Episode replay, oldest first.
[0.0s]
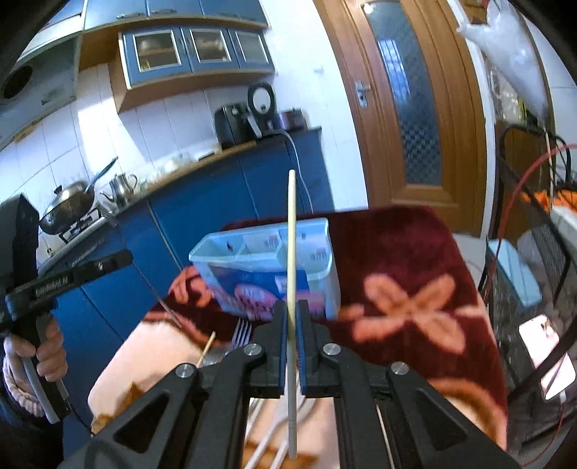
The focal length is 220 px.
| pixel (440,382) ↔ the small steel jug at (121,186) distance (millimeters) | 1304 |
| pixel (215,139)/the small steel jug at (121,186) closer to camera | small steel jug at (121,186) |
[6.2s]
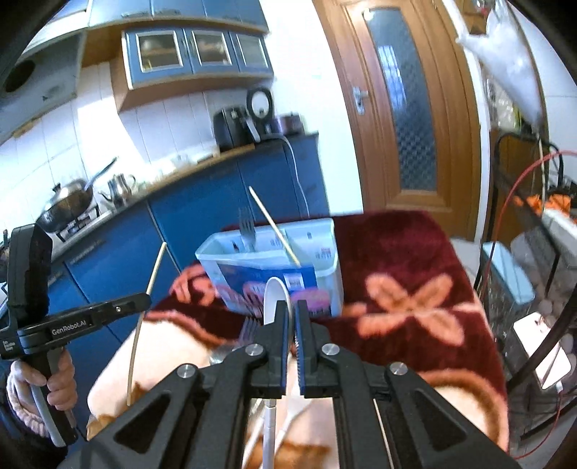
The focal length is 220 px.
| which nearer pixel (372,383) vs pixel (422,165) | pixel (372,383) |
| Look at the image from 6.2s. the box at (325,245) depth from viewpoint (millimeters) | 292 |
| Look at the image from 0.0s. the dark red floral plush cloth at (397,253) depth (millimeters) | 341 |
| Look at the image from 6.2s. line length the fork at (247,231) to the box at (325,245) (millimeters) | 111 |
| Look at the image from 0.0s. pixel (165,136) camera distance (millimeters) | 1064 |
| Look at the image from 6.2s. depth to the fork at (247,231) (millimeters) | 313 |
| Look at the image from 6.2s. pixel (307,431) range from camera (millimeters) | 159 |
